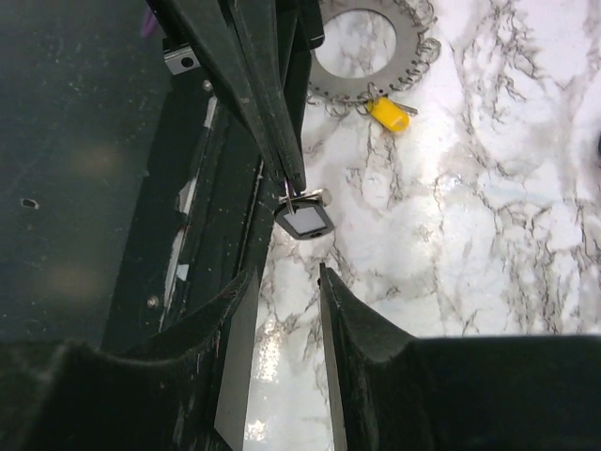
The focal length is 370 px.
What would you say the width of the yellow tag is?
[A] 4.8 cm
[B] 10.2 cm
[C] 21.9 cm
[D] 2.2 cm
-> [D]
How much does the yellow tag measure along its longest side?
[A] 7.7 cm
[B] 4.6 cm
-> [B]
